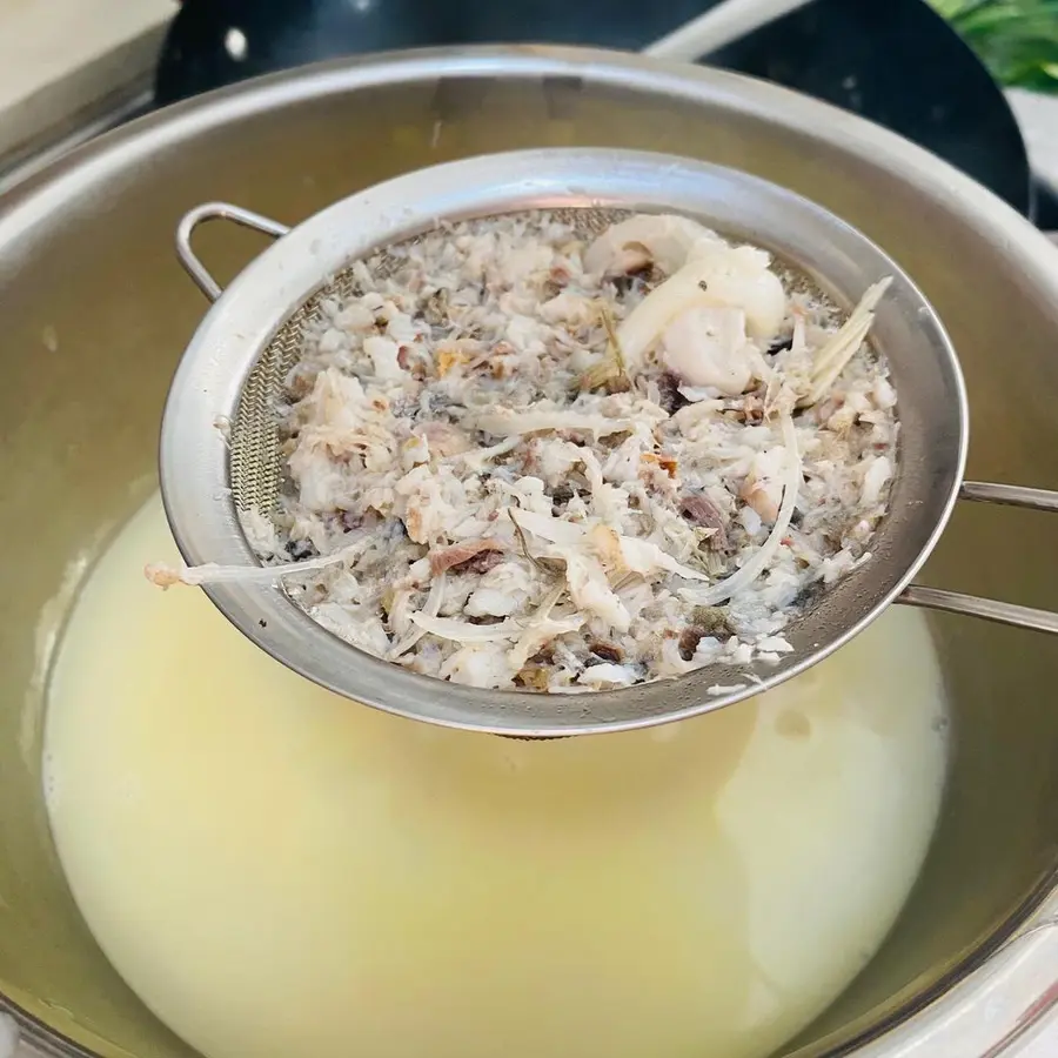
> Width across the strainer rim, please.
approximately 18.5 cm
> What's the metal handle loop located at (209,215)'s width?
approximately 2.2 cm
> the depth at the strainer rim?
approximately 39.9 cm
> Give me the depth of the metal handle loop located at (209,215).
approximately 38.3 cm
